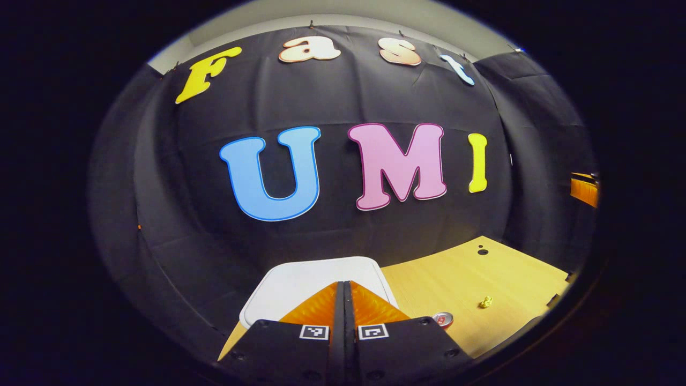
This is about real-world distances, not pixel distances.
Prompt: What's the spatial distance between point <335, 301> and point <457, 185>?
Response: ~0.690 m

Prompt: Which is at a greater distance from the camera, point <335, 301> or point <278, 240>?
Response: point <278, 240>

Prompt: What's the distance from my viewpoint to the wooden table located at <455, 273>?
Response: ~0.497 m

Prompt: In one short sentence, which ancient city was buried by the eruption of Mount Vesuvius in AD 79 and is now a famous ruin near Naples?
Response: The city was Pompeii.

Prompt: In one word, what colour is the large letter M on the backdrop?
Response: Pink

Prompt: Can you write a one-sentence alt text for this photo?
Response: A fisheye view past a gripper shows a table and colourful letters spelling "Fast UMI".

Prompt: Which is closest to the camera between point <457, 185> and point <220, 189>?
Response: point <220, 189>

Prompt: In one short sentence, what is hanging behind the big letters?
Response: A dark, black cloth hangs behind the letters.

